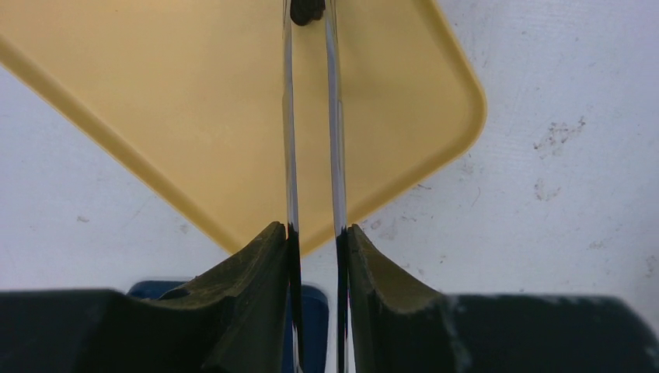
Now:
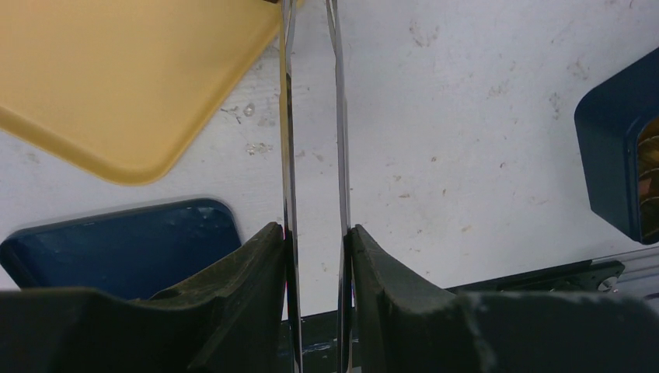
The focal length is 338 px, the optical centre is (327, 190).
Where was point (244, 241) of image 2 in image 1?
[328, 326]
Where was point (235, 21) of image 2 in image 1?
[392, 158]
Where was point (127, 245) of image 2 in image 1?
hidden
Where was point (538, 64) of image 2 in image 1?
[644, 230]
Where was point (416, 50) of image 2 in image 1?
[536, 202]
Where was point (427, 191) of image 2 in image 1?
hidden
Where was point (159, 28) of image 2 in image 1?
[329, 153]
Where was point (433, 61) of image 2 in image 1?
[547, 212]
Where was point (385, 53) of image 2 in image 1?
[508, 200]
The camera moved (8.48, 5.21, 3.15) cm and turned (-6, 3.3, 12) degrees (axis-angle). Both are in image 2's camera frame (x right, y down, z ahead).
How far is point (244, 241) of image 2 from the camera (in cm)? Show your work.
Match in image 1: (328, 326)
Lens distortion: small
With the camera's turn undone = (328, 326) rotated by (6, -3.3, -12) degrees = (333, 286)
Parallax in x = 333 - 244 = 89 px
Pixels from centre = 333 - 327 = 6 px
Depth = (focal length * move right - pixels from centre * move ahead) / parallax = (338 * 8.48 - 6 * 3.15) / 89 = (2866.24 - 18.9) / 89 = 2847.34 / 89 = 32.0 cm
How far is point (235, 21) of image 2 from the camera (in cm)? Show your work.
Match in image 1: (392, 158)
Lens distortion: small
With the camera's turn undone = (392, 158) rotated by (6, -3.3, -12) degrees = (361, 111)
Parallax in x = 361 - 235 = 126 px
Pixels from centre = 361 - 327 = 34 px
Depth = (focal length * move right - pixels from centre * move ahead) / parallax = (338 * 8.48 - 34 * 3.15) / 126 = (2866.24 - 107.1) / 126 = 2759.14 / 126 = 21.9 cm
